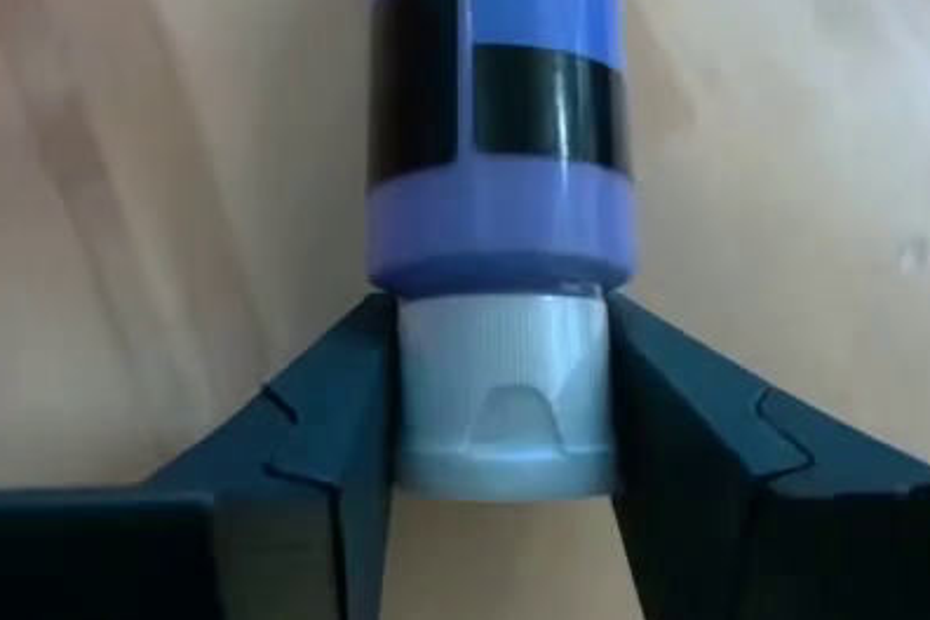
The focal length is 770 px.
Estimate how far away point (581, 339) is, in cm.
8.4
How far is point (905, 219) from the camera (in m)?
0.119
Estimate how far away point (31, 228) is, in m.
0.108
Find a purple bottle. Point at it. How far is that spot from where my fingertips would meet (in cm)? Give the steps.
Where the fingertips would meet: pixel (509, 333), depth ≈ 10.9 cm
Purple bottle: pixel (499, 198), depth ≈ 8.1 cm
Forward = object depth − fingertip depth = 8.1 − 10.9 = -2.8 cm
Right of the fingertips ≈ -0.4 cm
Down from the fingertips ≈ -1.9 cm
Total distance = √(forward² + right² + down²) = √((-2.8)² + (-0.4)² + (-1.9)²) = 3.4 cm
